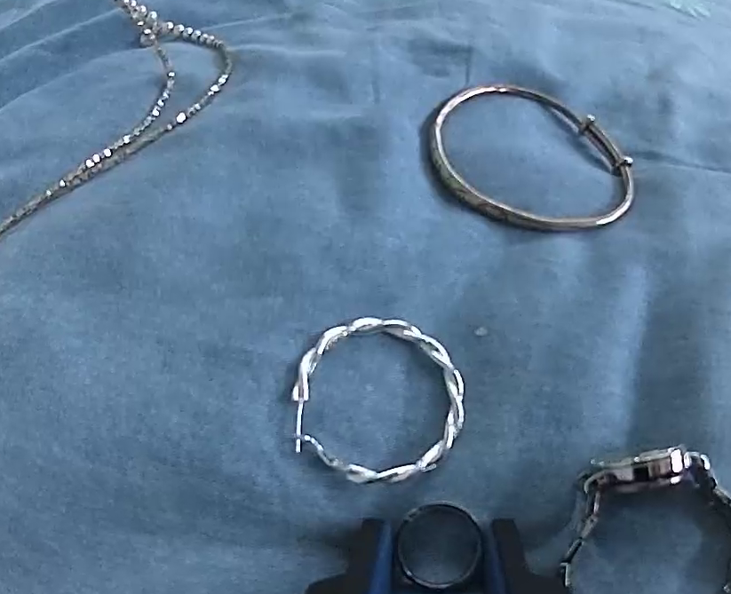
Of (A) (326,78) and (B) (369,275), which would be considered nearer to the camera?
(B) (369,275)

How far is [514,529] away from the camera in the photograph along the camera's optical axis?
0.325ft

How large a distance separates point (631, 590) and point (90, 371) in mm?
135

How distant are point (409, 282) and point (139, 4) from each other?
217 mm

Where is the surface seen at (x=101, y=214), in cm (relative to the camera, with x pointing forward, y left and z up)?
(15.0, 7.9, 2.7)

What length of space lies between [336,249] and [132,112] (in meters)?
0.102

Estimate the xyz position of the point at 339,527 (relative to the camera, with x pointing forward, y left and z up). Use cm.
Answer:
(10.5, 0.6, -4.7)

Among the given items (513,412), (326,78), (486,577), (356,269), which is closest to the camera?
(486,577)

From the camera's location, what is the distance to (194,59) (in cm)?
20.0

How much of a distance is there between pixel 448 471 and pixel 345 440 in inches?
0.92

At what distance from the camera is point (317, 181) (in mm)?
156

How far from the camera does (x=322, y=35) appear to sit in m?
0.207

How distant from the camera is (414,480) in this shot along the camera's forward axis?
0.362 feet

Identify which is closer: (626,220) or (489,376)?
(489,376)

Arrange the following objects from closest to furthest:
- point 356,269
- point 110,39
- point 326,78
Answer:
point 356,269
point 326,78
point 110,39

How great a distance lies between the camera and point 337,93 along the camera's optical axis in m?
0.181

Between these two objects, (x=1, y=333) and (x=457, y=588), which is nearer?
(x=457, y=588)

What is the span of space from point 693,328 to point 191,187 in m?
0.148

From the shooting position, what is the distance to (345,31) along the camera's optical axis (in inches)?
8.23

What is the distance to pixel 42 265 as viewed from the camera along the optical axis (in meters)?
0.140

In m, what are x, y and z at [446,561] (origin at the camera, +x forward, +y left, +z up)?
(0.101, -0.016, -0.054)

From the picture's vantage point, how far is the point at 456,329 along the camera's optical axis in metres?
0.131
